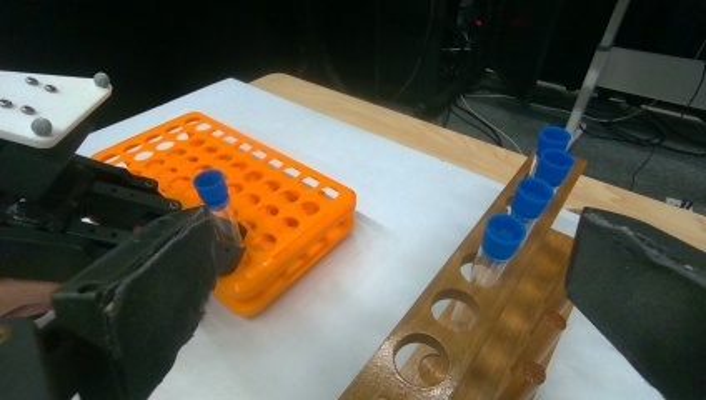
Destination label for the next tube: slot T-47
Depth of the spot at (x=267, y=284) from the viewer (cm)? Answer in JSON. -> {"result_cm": 24.1}
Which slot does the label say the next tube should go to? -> The label says the next tube should go to slot T-47.
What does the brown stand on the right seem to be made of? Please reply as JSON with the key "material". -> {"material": "wood"}
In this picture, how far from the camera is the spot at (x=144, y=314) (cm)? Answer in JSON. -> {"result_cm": 6.2}
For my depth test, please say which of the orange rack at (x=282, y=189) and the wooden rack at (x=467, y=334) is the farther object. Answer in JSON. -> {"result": "orange rack"}
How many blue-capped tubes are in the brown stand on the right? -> There are four blue-capped tubes in the brown stand.
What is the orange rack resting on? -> The orange rack is resting on a white sheet that covers part of the table.
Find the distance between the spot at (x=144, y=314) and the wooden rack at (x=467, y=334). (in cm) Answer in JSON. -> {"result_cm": 13.6}
